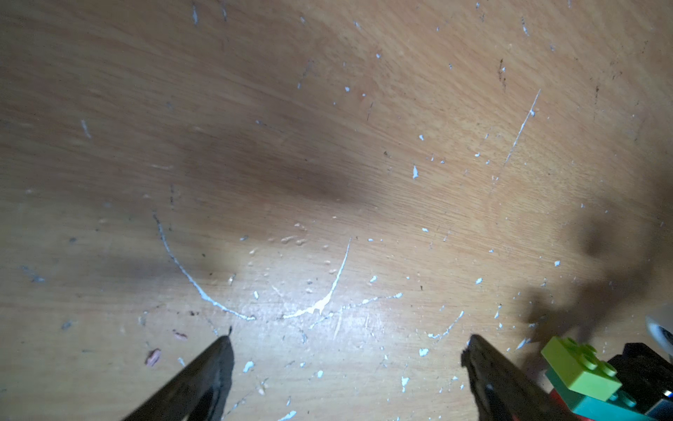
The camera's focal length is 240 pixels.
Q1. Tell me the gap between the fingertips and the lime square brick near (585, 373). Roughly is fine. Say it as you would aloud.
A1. nine inches

